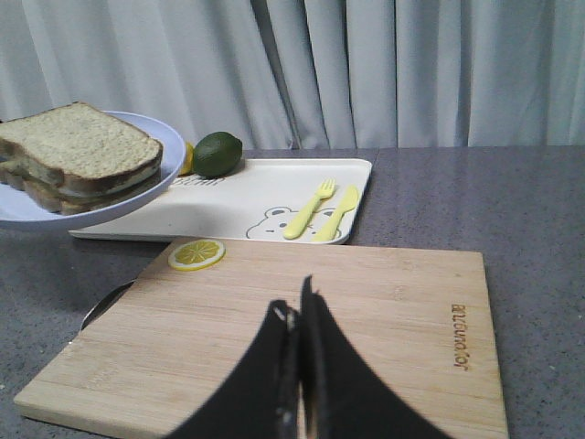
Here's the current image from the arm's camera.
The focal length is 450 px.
**How far is the wooden cutting board @ (365, 321) from where the picture was taken?**
I'd estimate 35.6 centimeters.

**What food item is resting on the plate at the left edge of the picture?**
It is a sandwich made with sliced bread.

**Answer this for the image: pixel (548, 38) closer to the camera than pixel (74, 155)? Reply YES or NO.**
NO

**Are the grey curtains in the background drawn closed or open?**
Drawn closed.

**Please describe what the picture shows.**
The picture shows a wooden cutting board on a dark speckled surface, with a sandwich on a plate to the left, a white tray holding yellow utensils behind it, and grey curtains in the background.

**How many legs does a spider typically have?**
Eight legs.

